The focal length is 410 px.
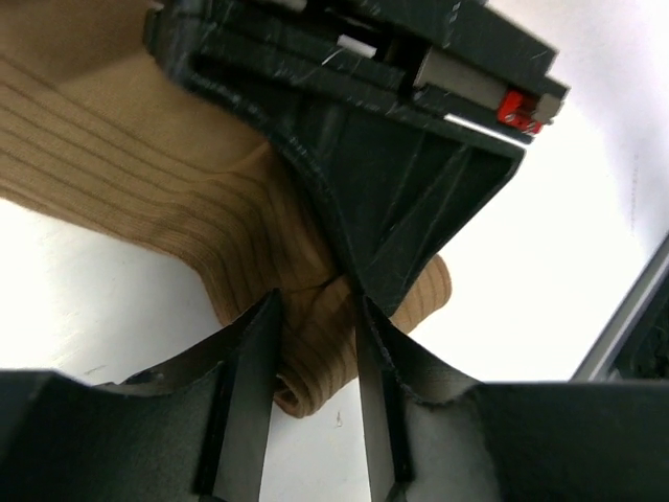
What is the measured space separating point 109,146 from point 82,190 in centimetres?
1.6

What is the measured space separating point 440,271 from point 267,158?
0.295 ft

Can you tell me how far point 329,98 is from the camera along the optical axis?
0.088 metres

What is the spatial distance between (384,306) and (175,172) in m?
0.087

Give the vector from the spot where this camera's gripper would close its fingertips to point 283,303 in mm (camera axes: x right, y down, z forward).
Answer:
(-12, 0, -2)

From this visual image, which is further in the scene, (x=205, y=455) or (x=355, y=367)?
(x=355, y=367)

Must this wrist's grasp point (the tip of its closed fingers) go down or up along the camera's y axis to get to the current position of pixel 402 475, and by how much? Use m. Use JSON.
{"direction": "down", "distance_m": 0.017}

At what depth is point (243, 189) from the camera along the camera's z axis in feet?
0.474

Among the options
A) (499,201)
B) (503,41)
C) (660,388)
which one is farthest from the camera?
(499,201)

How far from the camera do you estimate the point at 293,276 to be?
0.150 meters

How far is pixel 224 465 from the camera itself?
0.076m

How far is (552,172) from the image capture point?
275 millimetres

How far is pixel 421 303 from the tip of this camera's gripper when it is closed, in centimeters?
5.4

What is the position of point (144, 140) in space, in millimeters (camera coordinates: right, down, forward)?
(-62, -37, 133)

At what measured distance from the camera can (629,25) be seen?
34.0cm

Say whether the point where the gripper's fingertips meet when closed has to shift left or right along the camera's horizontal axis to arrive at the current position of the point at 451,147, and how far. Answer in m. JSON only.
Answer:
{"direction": "right", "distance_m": 0.039}

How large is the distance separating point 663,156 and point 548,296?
224 mm

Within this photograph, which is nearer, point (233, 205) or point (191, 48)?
point (191, 48)

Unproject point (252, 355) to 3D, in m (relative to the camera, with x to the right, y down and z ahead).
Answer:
(-0.019, 0.025, 0.099)

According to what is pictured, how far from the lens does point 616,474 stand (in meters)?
0.029

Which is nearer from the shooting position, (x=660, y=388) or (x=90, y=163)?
(x=660, y=388)

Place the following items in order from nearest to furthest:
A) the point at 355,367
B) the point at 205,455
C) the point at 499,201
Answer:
the point at 205,455 → the point at 355,367 → the point at 499,201

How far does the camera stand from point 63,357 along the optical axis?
0.128m

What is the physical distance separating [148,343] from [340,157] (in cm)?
9.4

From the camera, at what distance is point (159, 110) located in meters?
0.136

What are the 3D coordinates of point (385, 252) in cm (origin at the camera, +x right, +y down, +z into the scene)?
(1.7, 0.0, 13.3)

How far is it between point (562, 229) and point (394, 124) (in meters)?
0.226
